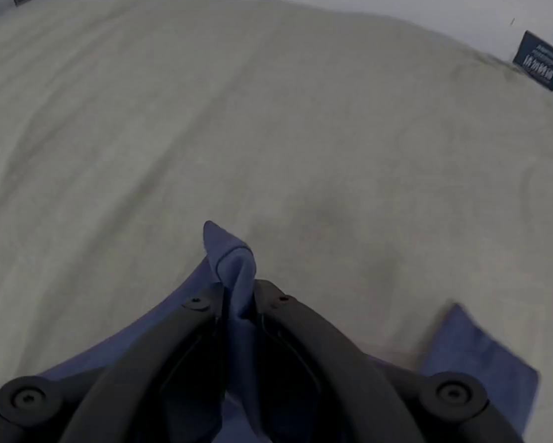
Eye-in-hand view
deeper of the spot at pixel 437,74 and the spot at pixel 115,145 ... The spot at pixel 437,74
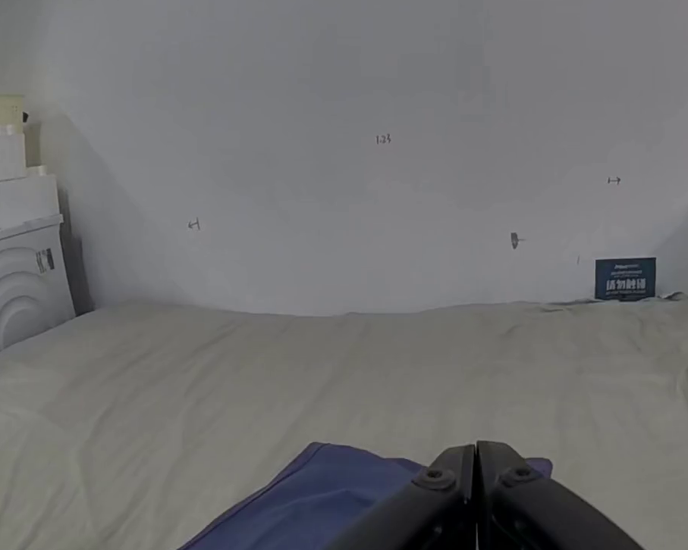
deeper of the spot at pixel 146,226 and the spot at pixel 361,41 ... The spot at pixel 146,226
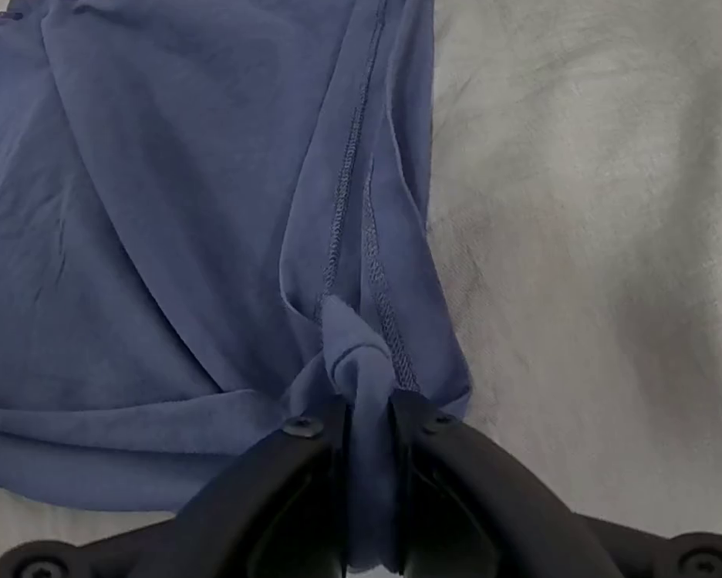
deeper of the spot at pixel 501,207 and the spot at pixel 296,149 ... The spot at pixel 296,149
